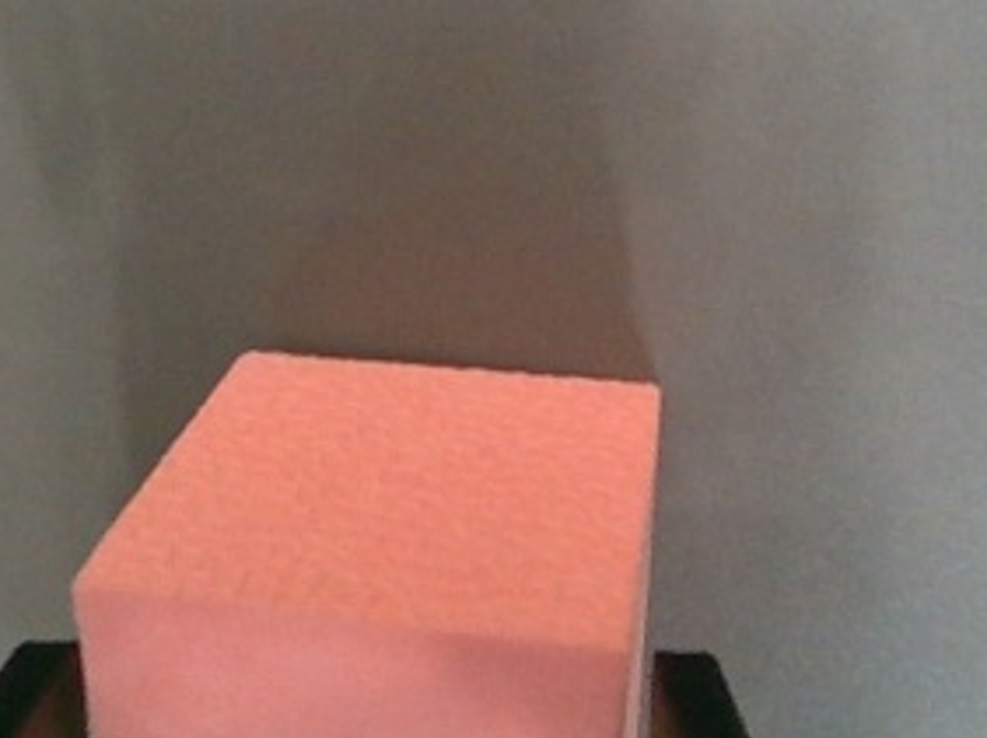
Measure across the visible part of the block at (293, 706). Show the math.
True span ~ 5.7 cm
Endpoints: (87, 690), (635, 733)
Apparent span = sqrt((635 - 87)**2 + (733 - 690)**2) = 550 px
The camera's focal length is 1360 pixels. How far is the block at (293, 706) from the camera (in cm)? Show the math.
Depth = focal length * true span / apparent span = 1360 * 5.7 / 550 = 14.1 cm
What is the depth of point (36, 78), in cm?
19.1
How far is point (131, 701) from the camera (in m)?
0.142
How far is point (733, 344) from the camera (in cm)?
17.9
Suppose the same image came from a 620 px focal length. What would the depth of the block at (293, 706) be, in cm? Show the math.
Depth = focal length * true span / apparent span = 620 * 5.7 / 550 = 6.4 cm
